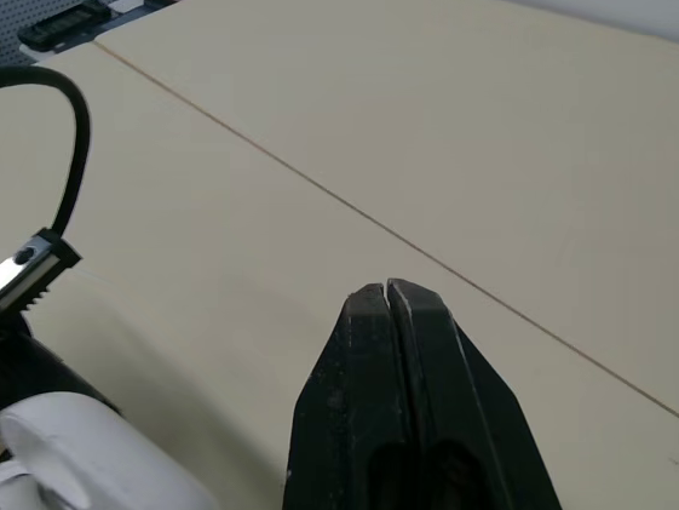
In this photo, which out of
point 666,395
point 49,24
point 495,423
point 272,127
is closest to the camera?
point 495,423

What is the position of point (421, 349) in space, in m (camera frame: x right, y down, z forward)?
(0.012, 0.014, 0.069)

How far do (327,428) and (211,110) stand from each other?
45.2cm

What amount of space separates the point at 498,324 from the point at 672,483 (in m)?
0.104

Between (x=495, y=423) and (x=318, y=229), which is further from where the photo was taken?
(x=318, y=229)

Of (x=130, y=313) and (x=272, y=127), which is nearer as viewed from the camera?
(x=130, y=313)

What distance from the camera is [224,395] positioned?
0.261 metres

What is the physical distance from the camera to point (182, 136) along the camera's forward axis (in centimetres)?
44.0

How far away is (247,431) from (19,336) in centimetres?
13.4

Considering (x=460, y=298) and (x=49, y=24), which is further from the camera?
(x=49, y=24)

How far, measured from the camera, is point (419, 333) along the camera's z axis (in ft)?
0.237

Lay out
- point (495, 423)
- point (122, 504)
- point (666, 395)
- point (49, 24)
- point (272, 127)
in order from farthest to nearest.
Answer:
point (49, 24), point (272, 127), point (666, 395), point (122, 504), point (495, 423)

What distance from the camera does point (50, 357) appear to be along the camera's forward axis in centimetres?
13.7

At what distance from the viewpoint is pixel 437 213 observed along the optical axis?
0.331m

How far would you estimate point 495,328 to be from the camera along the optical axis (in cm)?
26.4

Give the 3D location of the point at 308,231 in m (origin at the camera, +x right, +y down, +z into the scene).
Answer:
(-0.022, -0.016, 0.336)

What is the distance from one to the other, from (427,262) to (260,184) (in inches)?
6.04

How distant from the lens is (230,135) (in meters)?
0.432

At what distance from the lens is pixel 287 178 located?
380 mm

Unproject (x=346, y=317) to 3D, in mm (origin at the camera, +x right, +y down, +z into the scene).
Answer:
(1, 10, 77)

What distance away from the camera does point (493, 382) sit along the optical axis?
67mm

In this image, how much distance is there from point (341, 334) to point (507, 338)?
0.690ft

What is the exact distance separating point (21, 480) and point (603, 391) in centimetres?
24.0
